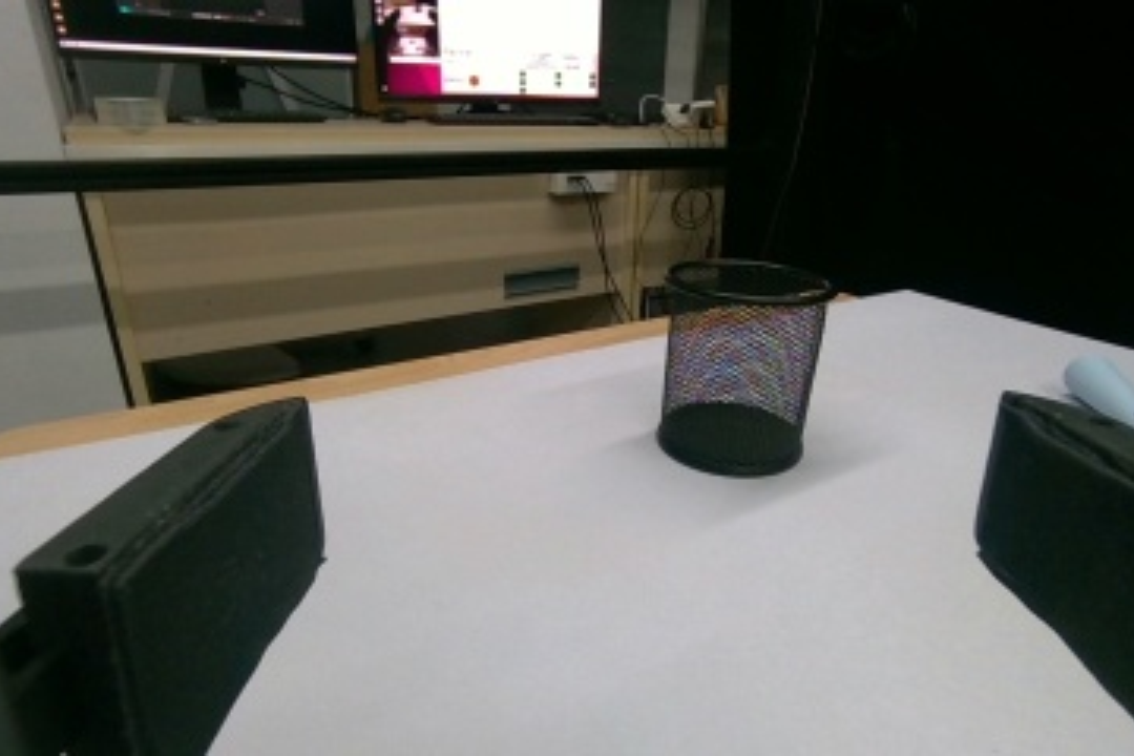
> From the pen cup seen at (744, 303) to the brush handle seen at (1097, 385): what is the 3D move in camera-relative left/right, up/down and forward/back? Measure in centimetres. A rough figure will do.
Right by 26 centimetres / down by 4 centimetres / forward by 12 centimetres.
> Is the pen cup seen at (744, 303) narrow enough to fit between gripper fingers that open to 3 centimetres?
No.
